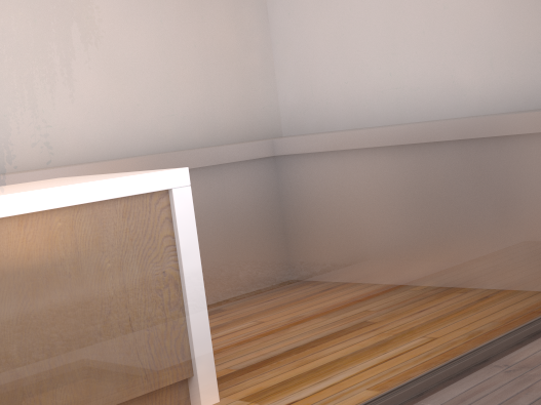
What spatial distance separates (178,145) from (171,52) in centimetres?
21

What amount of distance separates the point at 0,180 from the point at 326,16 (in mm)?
954

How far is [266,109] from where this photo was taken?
2.24 m

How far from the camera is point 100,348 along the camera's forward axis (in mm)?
1964

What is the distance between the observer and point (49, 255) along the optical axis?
1.90m

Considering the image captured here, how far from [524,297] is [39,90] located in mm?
1790

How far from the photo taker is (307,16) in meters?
2.33

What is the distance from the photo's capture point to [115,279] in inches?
78.2

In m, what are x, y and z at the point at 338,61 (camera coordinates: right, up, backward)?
(0.18, 0.39, -2.39)

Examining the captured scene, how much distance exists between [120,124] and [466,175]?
1.20 metres

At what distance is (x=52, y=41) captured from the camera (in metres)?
1.91

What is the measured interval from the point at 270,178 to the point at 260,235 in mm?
145

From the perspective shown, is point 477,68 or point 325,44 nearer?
point 325,44

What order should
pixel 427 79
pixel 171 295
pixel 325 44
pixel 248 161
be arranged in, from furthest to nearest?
1. pixel 427 79
2. pixel 325 44
3. pixel 248 161
4. pixel 171 295

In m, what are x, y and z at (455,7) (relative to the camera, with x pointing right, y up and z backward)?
(0.58, 0.63, -2.72)

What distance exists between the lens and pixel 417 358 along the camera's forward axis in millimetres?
2583

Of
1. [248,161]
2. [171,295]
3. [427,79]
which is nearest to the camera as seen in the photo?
[171,295]

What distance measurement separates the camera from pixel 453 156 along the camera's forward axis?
2700 millimetres

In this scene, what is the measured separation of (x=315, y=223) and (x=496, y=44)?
1004 millimetres

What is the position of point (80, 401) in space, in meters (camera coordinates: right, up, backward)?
(-0.36, -0.41, -1.94)

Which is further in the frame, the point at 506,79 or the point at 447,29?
the point at 506,79

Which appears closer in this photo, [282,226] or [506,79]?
[282,226]

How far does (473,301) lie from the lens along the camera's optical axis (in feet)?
9.05
